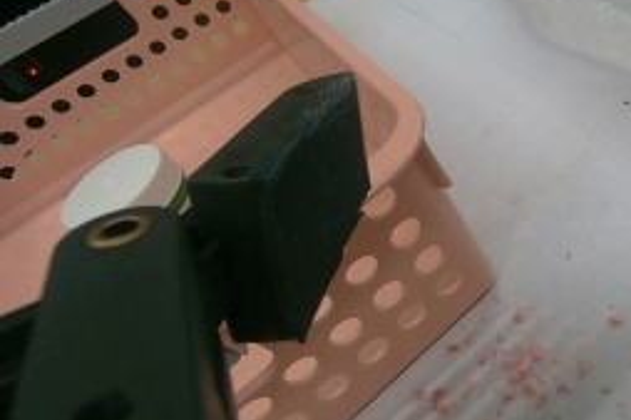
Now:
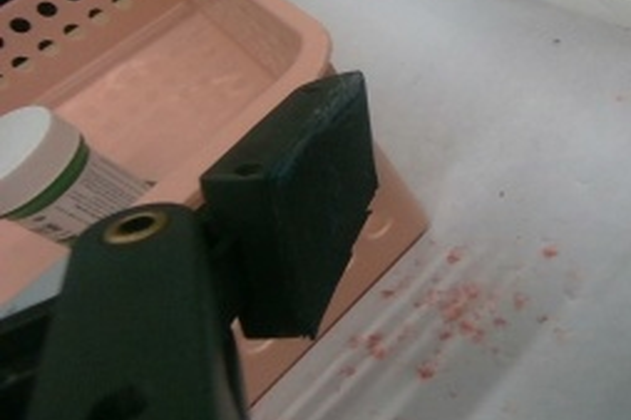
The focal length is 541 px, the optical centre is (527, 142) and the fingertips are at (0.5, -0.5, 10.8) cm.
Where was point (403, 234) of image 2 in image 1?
[471, 290]
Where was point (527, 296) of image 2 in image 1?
[591, 366]
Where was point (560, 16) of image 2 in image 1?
[630, 78]
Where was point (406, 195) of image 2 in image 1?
[473, 249]
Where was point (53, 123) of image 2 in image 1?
[162, 161]
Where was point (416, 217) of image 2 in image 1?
[483, 273]
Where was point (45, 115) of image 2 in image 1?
[156, 154]
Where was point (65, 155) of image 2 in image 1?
[170, 191]
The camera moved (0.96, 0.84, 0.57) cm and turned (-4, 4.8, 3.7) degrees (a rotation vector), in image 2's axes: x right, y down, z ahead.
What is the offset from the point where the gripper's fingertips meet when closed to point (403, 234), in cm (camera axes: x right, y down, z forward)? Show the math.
In image 1: (471, 290)
Lens distortion: small
Without the rotation = (471, 290) rotated by (4, -4.8, -3.7) degrees = (434, 256)
Shift in x = 434 - 403 = 31 px
Pixels from centre = 434 - 527 = -93 px
Depth = (focal length * move right - pixels from centre * move ahead) / shift = (541 * 0.96 - (-93) * 0.57) / 31 = (519.36 - (-53.01)) / 31 = 572.37 / 31 = 18.5 cm
Right of the camera = (x - centre x) * depth / focal length = (403 - 527) * 18.5 / 541 = -4.2 cm
Down from the camera = (y - centre y) * depth / focal length = (234 - 142) * 18.5 / 541 = 3.1 cm
From the fingertips = (right, down, depth) - fingertips = (-4.2, 3.1, 18.5) - (0.5, -0.5, 10.8) = (-4.7, 3.6, 7.7) cm
Between the fingers? no
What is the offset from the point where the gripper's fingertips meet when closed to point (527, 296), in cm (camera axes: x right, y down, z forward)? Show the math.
In image 1: (591, 366)
Lens distortion: small
Without the rotation = (591, 366) rotated by (4, -4.8, -3.7) degrees = (557, 319)
Shift in x = 557 - 527 = 30 px
Pixels from centre = 557 - 527 = 30 px
Depth = (focal length * move right - pixels from centre * move ahead) / shift = (541 * 0.96 - 30 * 0.57) / 30 = (519.36 - 17.1) / 30 = 502.26 / 30 = 16.7 cm
Right of the camera = (x - centre x) * depth / focal length = (527 - 527) * 16.7 / 541 = 0.0 cm
Down from the camera = (y - centre y) * depth / focal length = (296 - 142) * 16.7 / 541 = 4.8 cm
From the fingertips = (right, down, depth) - fingertips = (0.0, 4.8, 16.7) - (0.5, -0.5, 10.8) = (-0.5, 5.3, 5.9) cm
Between the fingers? no
